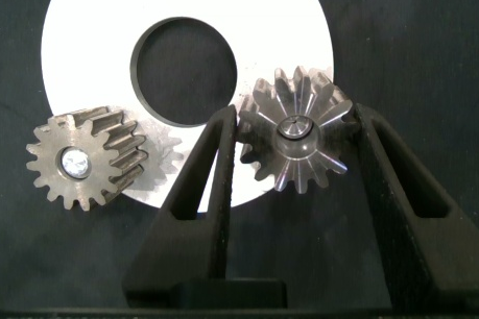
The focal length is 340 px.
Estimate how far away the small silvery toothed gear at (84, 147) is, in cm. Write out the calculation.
True size: about 3.9 cm
Endpoints: (77, 112), (97, 204)
Size in pixels = sqrt((97 - 77)^2 + (204 - 112)^2) = 94 px
Depth = focal length * true size / size in pixels = 340 * 3.9 / 94 = 14.1 cm
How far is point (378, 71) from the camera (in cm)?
15.6
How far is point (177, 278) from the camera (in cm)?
6.5
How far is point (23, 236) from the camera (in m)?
0.189
